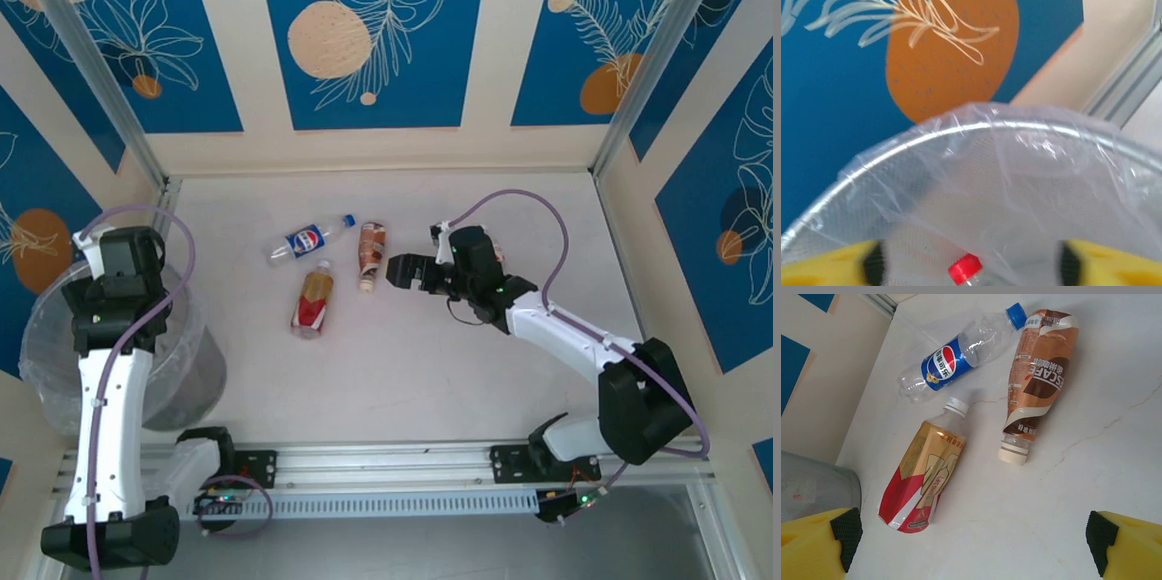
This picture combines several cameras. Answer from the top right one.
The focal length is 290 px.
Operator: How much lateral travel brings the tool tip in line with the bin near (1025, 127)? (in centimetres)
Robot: Right 2.9 cm.
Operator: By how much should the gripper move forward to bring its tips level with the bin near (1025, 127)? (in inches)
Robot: Approx. 2.8 in.
